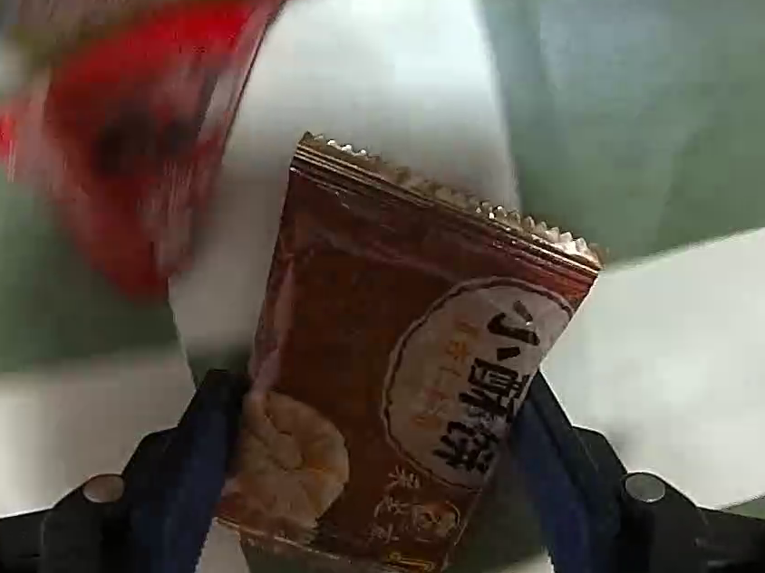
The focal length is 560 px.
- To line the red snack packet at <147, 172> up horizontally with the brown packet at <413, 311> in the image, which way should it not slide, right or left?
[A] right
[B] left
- [B] left
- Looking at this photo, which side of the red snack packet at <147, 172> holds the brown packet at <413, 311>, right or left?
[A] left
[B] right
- [B] right
